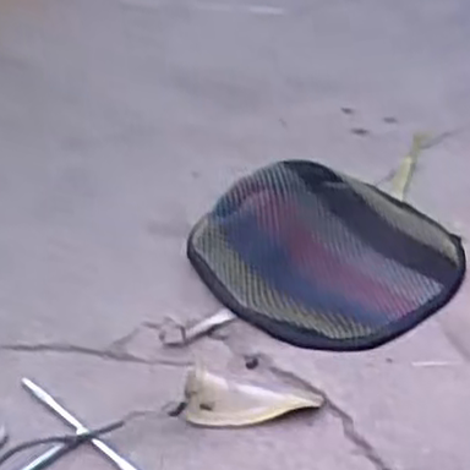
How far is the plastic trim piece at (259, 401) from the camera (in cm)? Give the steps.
Endpoints: (186, 375), (320, 407)
Physical span: about 13.1 cm
Span in the image = sqrt((320 - 186)^2 + (407 - 375)^2) = 138 px
Focal length: about 870 px
Distance = focal length * physical span / span in the image = 870 * 13.1 / 138 = 82.6 cm
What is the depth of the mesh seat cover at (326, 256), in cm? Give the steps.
Endpoints: (218, 198), (441, 308)
Physical span: about 28.9 cm
Span in the image = sqrt((441 - 218)^2 + (308 - 198)^2) = 249 px
Distance = focal length * physical span / span in the image = 870 * 28.9 / 249 = 101.0 cm
